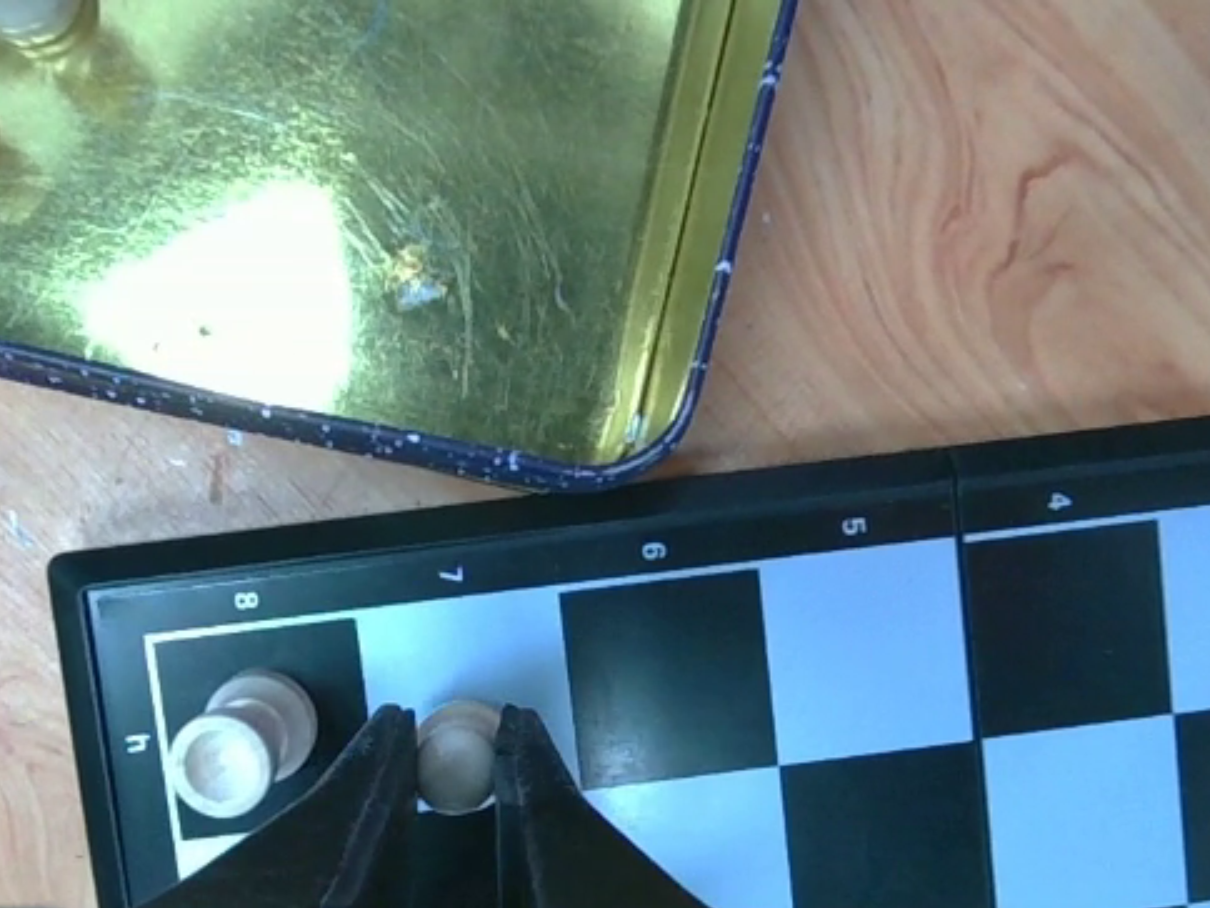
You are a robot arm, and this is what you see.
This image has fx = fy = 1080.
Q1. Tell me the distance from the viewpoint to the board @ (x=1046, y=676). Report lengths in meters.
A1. approximately 0.171 m

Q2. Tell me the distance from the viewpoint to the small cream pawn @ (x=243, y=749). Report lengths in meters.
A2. approximately 0.137 m

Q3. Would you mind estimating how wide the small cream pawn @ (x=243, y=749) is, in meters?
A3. approximately 0.013 m

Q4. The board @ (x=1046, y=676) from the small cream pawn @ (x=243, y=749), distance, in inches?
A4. approximately 4.9 in

